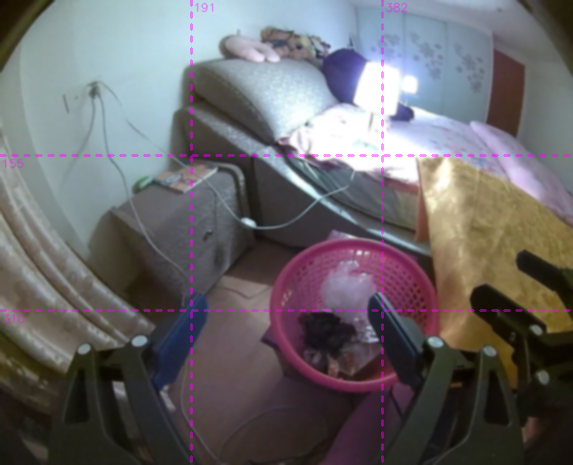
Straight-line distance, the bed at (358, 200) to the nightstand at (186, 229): 24 in.
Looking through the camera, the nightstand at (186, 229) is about 27 in away.
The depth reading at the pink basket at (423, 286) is 10 in.
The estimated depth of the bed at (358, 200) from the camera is 29 in.
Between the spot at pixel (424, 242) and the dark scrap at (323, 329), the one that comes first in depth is the dark scrap at (323, 329).
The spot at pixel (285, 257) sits 40 in from the camera.
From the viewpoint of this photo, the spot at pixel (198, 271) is 31 in away.
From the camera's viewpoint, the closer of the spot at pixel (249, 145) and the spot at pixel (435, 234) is the spot at pixel (435, 234).
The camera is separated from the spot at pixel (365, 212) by 30 in.
